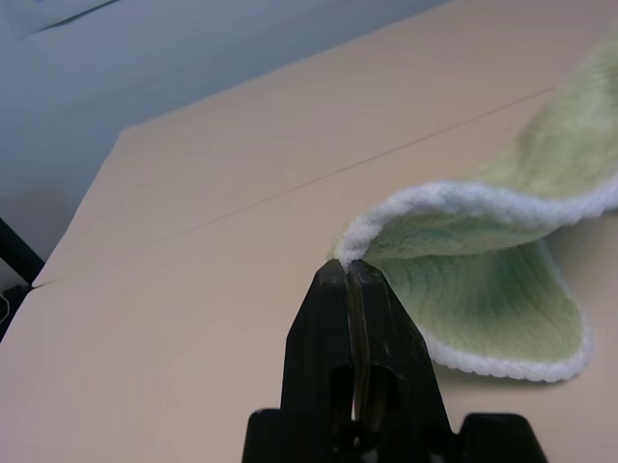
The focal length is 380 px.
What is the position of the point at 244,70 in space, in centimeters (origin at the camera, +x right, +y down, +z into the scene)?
(-20.7, -53.7, 125.1)

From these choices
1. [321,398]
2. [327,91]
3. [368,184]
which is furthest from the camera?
[327,91]

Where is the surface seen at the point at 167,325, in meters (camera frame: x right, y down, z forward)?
(-0.126, 0.083, 0.341)

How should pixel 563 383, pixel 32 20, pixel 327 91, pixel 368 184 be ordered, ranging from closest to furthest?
pixel 563 383, pixel 368 184, pixel 327 91, pixel 32 20

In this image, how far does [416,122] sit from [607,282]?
315 millimetres

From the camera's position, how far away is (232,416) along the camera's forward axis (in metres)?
0.253

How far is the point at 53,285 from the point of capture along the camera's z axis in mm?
457

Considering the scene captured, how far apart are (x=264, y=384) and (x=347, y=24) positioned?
4.139ft

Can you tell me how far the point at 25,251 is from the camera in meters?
0.971

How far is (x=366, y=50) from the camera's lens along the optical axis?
0.835m

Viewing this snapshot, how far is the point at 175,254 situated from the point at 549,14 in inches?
28.86

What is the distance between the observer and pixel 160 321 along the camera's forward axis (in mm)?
348

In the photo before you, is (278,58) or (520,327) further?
(278,58)

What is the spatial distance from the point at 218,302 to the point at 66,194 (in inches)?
50.51

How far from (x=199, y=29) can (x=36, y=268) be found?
2.713ft

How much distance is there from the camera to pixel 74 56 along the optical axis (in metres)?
1.117

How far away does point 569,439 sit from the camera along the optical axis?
16.5 cm

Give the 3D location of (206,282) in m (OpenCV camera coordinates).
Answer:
(-0.099, 0.048, 0.373)

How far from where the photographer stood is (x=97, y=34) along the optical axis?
109.9cm

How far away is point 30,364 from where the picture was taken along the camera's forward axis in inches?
14.10

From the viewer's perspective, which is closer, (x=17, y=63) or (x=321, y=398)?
(x=321, y=398)

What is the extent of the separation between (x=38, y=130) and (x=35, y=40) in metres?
0.273

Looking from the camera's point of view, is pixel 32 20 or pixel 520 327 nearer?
pixel 520 327
